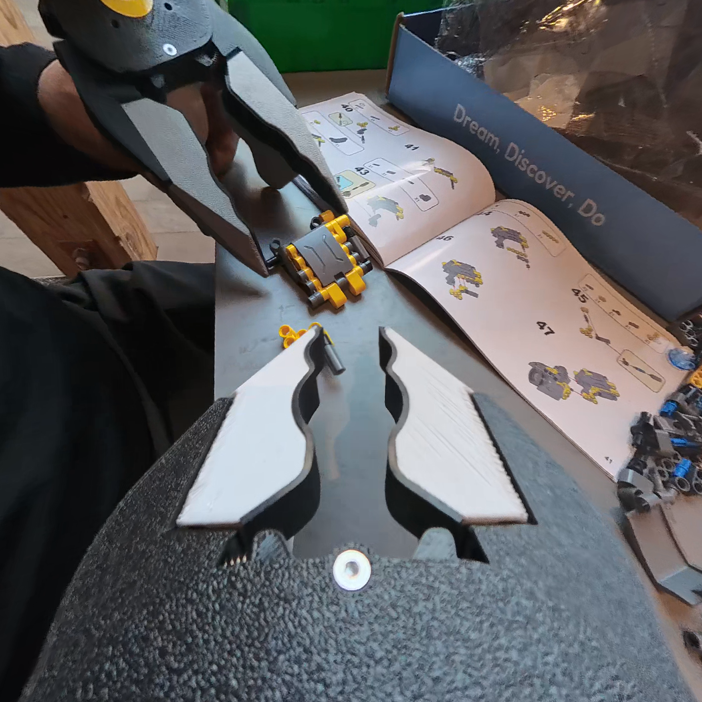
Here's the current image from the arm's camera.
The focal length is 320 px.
Query: distance from camera to pixel column 634, row 182? I need it in inches.
Result: 8.3 inches.
Query: distance from camera to pixel column 274, row 345? I need it in inches.
Result: 7.4 inches.
Query: distance from camera to pixel column 525, row 192? I need it in inches.
Result: 10.4 inches.
Query: distance from camera to pixel column 231, row 172? I need it in inches.
Result: 10.1 inches.
Query: distance from camera to pixel column 291, row 144? I need it in inches.
Result: 7.9 inches.
Query: distance from camera to pixel column 659, row 547? I need it in inches.
Result: 6.0 inches.
Query: how far away is pixel column 274, row 345 from pixel column 659, row 547
I need it in inches.
Result: 8.8 inches.
Query: Camera distance of pixel column 604, row 354? I need it in inches.
Result: 8.3 inches.
